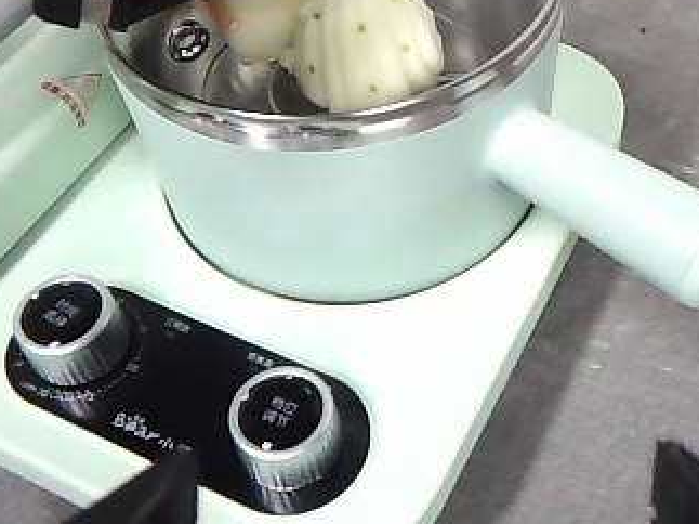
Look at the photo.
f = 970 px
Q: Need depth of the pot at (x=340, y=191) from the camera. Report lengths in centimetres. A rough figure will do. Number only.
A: 30
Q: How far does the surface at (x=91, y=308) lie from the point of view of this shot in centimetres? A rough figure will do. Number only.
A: 33
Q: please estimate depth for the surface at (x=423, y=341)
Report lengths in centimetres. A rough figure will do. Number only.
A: 34
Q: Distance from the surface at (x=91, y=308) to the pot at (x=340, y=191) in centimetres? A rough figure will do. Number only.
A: 10
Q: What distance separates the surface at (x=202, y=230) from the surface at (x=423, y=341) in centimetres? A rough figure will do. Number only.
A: 9
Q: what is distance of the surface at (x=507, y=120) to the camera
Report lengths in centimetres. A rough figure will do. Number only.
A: 30
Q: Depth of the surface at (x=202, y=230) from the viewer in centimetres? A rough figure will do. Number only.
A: 35
